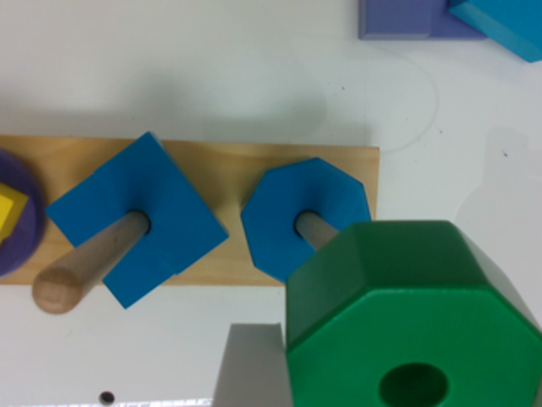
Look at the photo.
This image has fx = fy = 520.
**I want to know how far pixel 87,377 is from the camera.**
33.4 centimeters

**Does pixel 410,292 appear deeper in the image than pixel 300,219?**
Nope

**Pixel 19,314 or pixel 19,200: which one is farther away from the camera?**
Pixel 19,314

**Length of the straight line joining pixel 463,172 and pixel 410,292?**
25.3 centimeters

**Work out how far pixel 214,165 is from the camera's viewpoint.**
30.6 centimeters

**Could you estimate how far pixel 463,172 is from the camera?**
33.7 centimeters

